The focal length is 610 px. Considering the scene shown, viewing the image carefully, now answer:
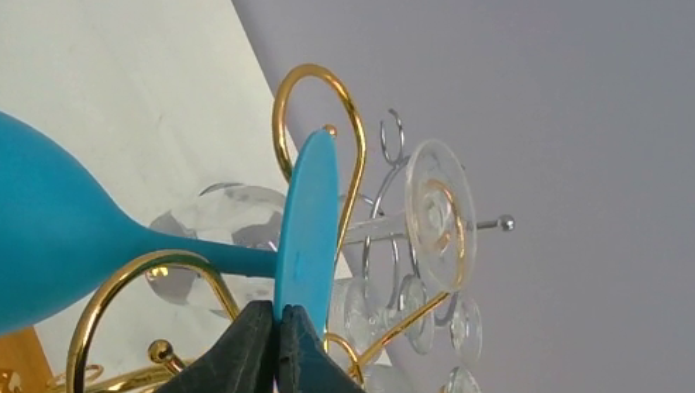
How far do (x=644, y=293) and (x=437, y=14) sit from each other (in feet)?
1.282

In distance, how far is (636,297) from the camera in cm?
71.9

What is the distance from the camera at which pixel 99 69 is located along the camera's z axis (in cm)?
54.6

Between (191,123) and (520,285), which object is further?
(520,285)

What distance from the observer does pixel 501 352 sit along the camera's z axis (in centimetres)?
84.3

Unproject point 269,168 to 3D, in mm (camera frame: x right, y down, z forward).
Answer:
(-95, -33, 740)

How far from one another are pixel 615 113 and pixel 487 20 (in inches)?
6.13

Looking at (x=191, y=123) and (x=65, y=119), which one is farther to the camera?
(x=191, y=123)

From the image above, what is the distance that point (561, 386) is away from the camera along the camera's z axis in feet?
2.726

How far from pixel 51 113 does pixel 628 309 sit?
65.4 centimetres

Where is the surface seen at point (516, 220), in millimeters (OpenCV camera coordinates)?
(196, 29, 729)

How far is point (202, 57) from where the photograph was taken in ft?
2.191

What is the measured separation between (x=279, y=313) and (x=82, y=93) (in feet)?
1.524

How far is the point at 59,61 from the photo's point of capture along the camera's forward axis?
0.513 metres

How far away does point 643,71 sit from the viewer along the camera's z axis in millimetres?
597

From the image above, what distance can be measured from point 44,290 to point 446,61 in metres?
0.574

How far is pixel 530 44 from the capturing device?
62.5cm

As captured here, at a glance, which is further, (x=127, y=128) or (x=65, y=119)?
(x=127, y=128)

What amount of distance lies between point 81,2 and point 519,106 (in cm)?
44.1

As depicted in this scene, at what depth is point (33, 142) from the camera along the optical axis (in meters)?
0.159

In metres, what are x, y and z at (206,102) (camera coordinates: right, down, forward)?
(-0.154, -0.102, 0.663)

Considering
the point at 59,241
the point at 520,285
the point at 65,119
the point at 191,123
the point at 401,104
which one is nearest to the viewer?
the point at 59,241

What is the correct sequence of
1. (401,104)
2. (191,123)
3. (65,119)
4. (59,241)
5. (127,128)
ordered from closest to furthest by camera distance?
(59,241)
(65,119)
(127,128)
(191,123)
(401,104)
